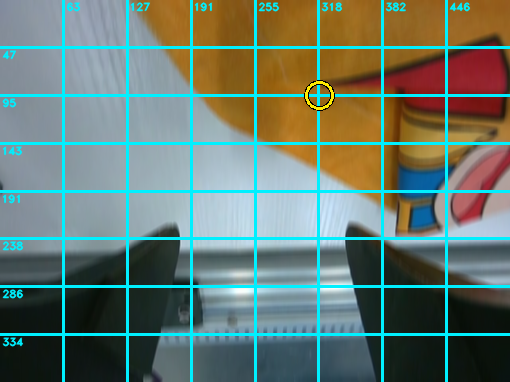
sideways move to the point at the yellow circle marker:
3.1 cm right
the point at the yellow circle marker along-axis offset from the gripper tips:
6.7 cm
